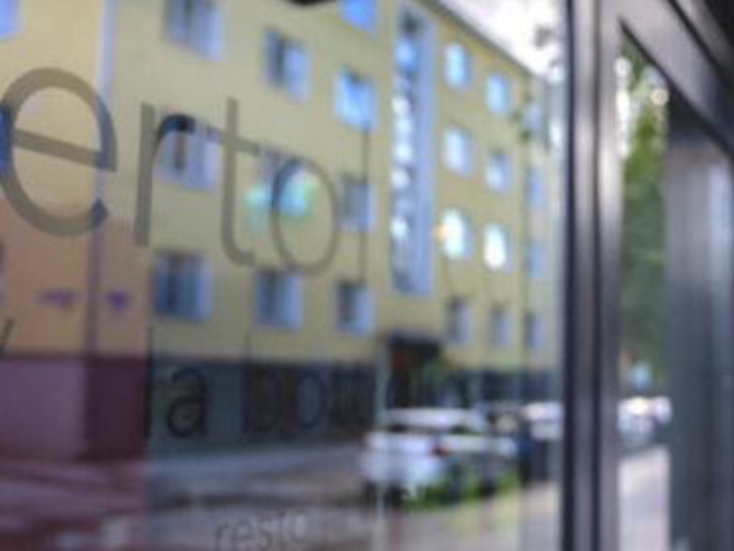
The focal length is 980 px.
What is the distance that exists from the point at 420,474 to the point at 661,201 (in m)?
0.83

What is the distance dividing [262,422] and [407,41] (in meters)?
0.95

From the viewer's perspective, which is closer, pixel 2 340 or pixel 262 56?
pixel 2 340

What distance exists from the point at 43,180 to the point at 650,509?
1.44 meters

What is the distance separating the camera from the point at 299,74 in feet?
6.80

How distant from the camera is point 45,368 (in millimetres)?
3024

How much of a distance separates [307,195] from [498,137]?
497mm

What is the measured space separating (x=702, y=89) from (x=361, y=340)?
2.80ft

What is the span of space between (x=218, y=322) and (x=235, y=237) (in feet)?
0.51

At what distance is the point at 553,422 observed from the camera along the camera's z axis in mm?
1467

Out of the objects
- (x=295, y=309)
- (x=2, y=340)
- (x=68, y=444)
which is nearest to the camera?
(x=2, y=340)

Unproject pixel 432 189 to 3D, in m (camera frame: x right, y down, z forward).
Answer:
(0.14, -0.18, 2.09)

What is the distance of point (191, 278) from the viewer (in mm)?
2013

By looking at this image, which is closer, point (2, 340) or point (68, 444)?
point (2, 340)

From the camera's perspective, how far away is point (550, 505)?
151 centimetres

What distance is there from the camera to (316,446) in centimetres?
170

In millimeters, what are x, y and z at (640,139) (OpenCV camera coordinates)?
(522, -258, 1844)

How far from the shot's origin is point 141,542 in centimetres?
515

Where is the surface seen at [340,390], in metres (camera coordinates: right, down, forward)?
(-0.04, 0.20, 1.69)

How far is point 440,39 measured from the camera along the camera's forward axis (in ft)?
6.87

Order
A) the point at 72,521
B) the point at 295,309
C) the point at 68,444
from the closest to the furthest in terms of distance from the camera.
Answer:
the point at 295,309, the point at 68,444, the point at 72,521

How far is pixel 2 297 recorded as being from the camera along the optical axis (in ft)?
5.75

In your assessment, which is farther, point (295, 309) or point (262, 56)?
point (262, 56)
